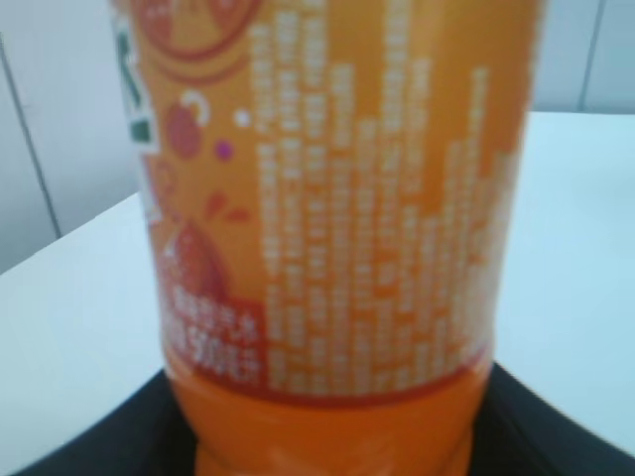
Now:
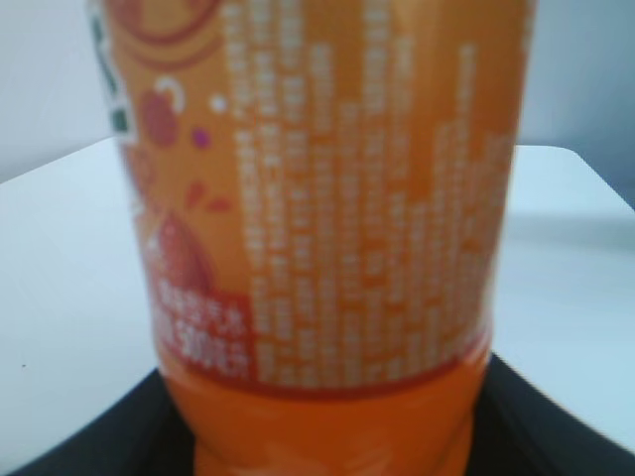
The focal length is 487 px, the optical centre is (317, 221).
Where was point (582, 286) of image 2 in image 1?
out of view
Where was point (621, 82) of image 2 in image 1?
out of view
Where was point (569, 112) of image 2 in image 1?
out of view
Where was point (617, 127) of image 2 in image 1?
out of view
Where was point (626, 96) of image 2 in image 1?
out of view
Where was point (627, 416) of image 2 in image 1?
out of view
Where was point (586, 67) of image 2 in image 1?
out of view
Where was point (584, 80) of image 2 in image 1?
out of view
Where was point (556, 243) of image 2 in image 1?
out of view
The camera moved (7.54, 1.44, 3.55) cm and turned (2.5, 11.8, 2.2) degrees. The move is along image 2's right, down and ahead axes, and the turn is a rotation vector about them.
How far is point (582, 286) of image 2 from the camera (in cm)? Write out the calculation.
In image 1: out of view, so can't triangulate
Depth by eye ≈ 21.7 cm
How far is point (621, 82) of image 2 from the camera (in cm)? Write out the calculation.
In image 1: out of view, so can't triangulate
Depth by eye ≈ 40.2 cm
